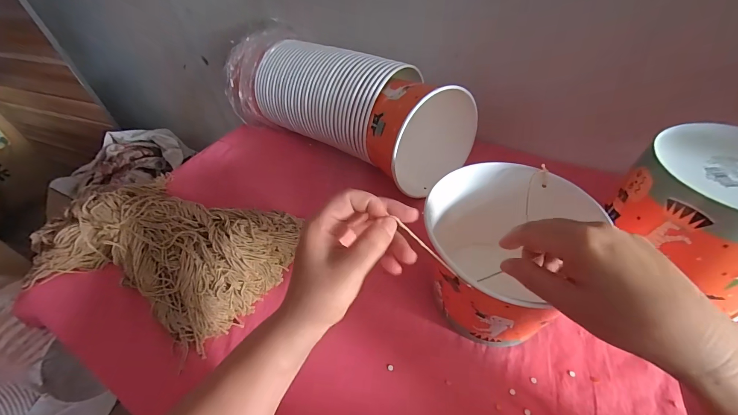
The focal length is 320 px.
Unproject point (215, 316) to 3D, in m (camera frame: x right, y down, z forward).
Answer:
(-0.181, 0.128, 0.377)

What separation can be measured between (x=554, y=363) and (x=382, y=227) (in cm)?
25.4

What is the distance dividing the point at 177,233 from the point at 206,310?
115 millimetres

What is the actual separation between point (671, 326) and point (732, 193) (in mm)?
185

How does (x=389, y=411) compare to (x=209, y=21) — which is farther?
(x=209, y=21)

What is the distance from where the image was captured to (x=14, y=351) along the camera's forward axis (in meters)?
0.55

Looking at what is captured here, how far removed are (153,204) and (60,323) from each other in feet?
0.60

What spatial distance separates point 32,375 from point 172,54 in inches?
32.60

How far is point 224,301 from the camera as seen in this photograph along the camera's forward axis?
0.39 meters

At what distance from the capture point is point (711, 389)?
16.5cm

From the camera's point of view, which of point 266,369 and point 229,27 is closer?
point 266,369

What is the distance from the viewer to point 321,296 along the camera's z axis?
22.5 centimetres

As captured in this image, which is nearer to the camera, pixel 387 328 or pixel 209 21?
pixel 387 328

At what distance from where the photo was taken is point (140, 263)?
0.41m

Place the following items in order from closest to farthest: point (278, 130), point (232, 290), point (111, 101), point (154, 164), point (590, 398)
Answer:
point (590, 398), point (232, 290), point (278, 130), point (154, 164), point (111, 101)

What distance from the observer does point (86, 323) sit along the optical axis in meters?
0.40

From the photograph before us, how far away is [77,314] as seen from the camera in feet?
1.35

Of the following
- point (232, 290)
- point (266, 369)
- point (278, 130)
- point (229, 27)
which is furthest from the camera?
point (229, 27)

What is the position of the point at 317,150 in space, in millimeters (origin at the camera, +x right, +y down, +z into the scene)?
(-99, -108, 607)

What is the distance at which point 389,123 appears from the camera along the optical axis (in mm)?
428

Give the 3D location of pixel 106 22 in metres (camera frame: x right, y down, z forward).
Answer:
(-0.954, -0.671, 1.161)

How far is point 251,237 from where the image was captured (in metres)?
0.43

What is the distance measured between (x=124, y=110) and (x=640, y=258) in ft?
5.67
